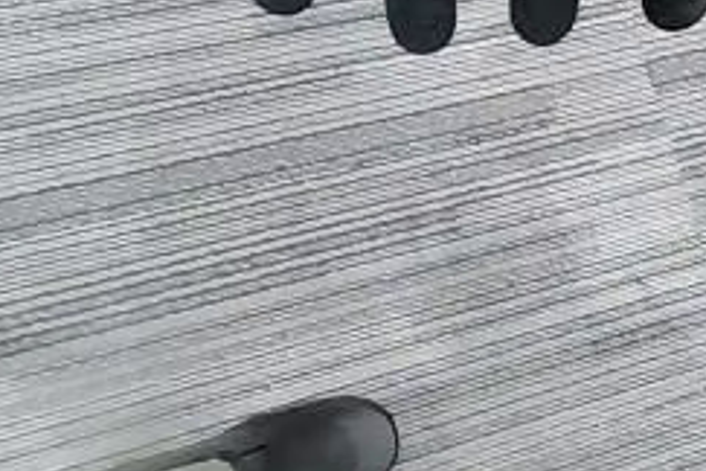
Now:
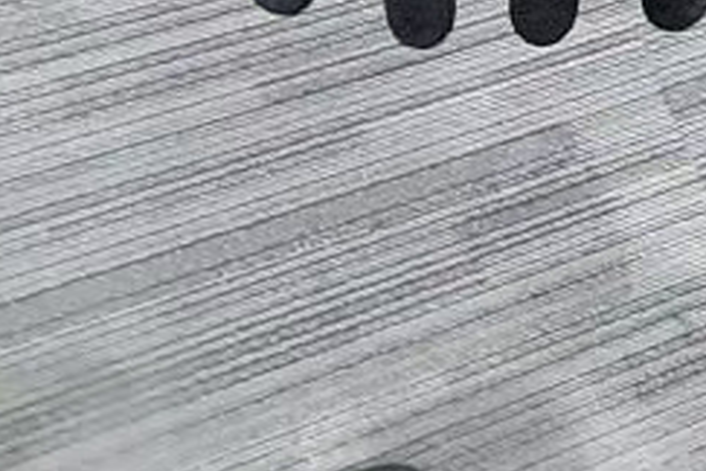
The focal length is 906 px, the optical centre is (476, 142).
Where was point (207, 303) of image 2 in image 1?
[182, 224]
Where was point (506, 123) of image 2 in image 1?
[493, 79]
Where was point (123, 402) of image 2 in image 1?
[90, 312]
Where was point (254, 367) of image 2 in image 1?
[223, 291]
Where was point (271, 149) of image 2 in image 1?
[259, 80]
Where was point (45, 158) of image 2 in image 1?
[32, 65]
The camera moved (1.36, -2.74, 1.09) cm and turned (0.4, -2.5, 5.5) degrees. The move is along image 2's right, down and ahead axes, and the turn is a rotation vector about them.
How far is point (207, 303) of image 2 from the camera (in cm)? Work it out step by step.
Same point in image 1: (182, 224)
Lens distortion: small
Without the rotation = (182, 224) rotated by (-0.4, 2.5, -5.5) degrees = (234, 255)
Disparity in y = 255 - 303 = -48 px
Pixels from centre = 255 - 142 = 113 px
Depth = (focal length * move down - pixels from centre * move ahead) / disparity = (906 * (-2.74) - 113 * 1.09) / (-48) = (-2482.44 - 123.17) / (-48) = -2605.61 / (-48) = 54.3 cm
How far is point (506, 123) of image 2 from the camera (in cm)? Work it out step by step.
Same point in image 1: (493, 79)
Lens distortion: small
Without the rotation = (493, 79) rotated by (-0.4, 2.5, -5.5) degrees = (527, 82)
Disparity in y = 82 - 123 = -41 px
Pixels from centre = 82 - 142 = -60 px
Depth = (focal length * move down - pixels from centre * move ahead) / disparity = (906 * (-2.74) - (-60) * 1.09) / (-41) = (-2482.44 - (-65.4)) / (-41) = -2417.04 / (-41) = 59.0 cm
